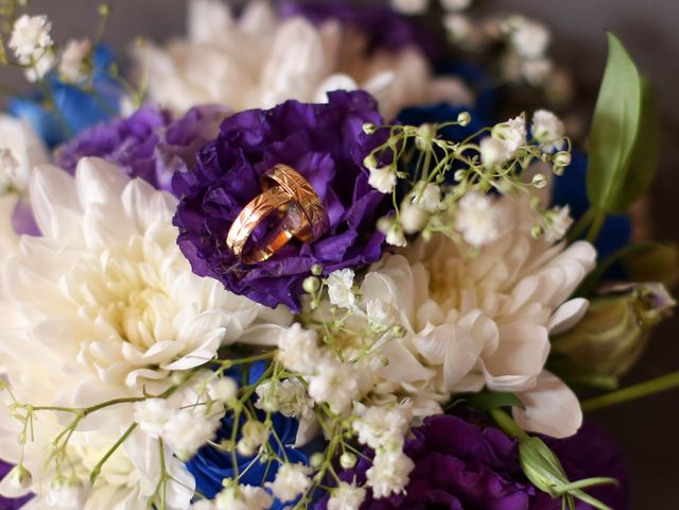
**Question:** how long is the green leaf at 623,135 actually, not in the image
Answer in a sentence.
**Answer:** It's about 46 mm long.

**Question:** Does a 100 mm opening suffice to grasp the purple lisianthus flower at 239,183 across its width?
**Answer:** yes

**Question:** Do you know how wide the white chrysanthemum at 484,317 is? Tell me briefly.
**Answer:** Around 54 mm across.

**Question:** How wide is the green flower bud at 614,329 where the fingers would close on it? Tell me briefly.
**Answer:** Around 20 mm across.

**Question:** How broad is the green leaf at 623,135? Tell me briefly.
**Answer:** Approximately 18 mm.

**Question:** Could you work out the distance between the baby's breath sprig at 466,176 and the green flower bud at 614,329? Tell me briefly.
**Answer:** 74 mm or so.

